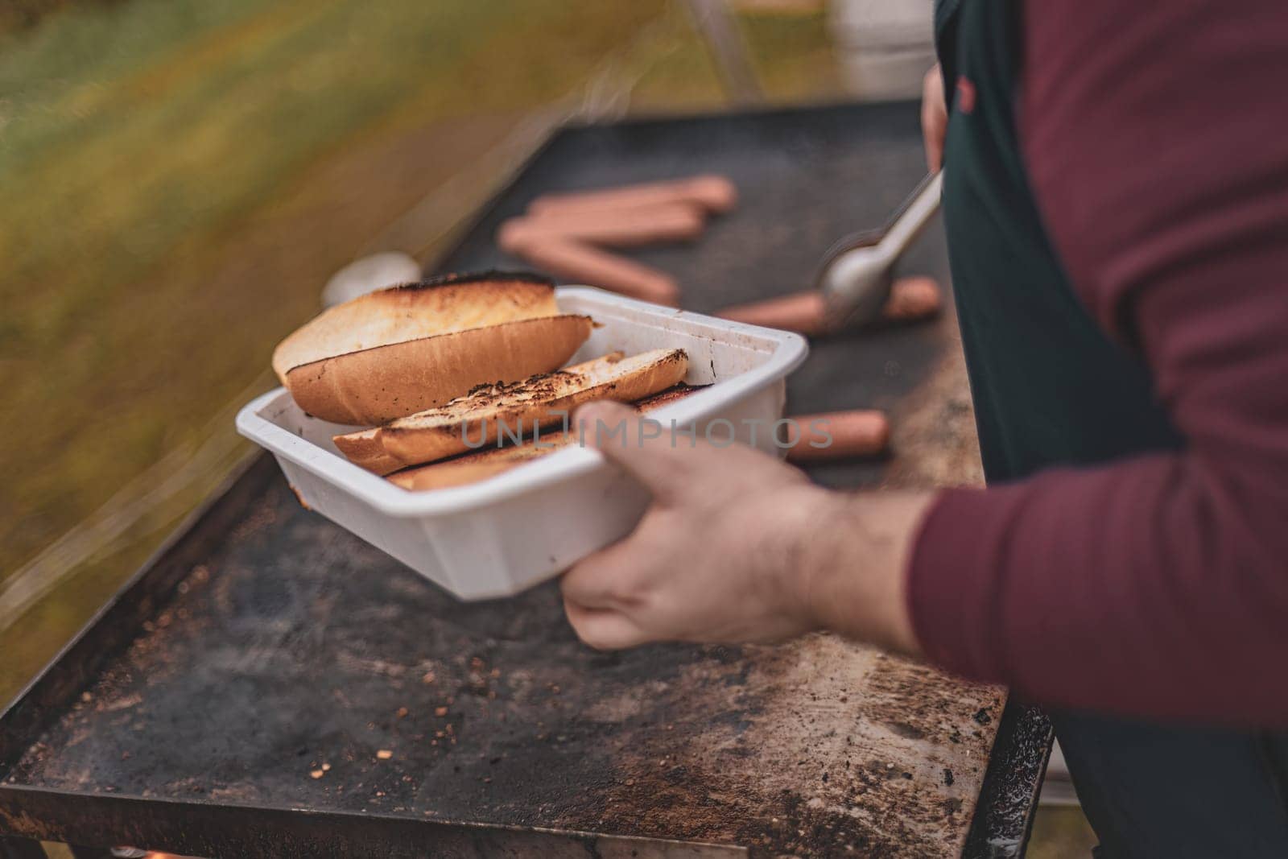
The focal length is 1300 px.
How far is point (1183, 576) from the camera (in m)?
0.44
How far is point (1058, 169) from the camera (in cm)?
45.0
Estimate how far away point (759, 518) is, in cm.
53.1
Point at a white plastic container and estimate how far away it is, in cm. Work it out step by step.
Location: (551, 485)
Opposite edges: (338, 523), (805, 353)
Size in pixels = √((805 − 338)² + (523 − 353)²) = 497 px
True size ≈ 24.0 cm
Depth = focal length × true size / size in pixels = 1300 × 24.0 / 497 = 62.8 cm
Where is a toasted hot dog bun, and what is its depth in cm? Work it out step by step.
Location: (513, 408)
Opposite edges: (340, 450), (686, 360)
Size in pixels = √((686 − 340)² + (450 − 360)²) = 358 px
True size ≈ 18.5 cm
Depth = focal length × true size / size in pixels = 1300 × 18.5 / 358 = 67.2 cm
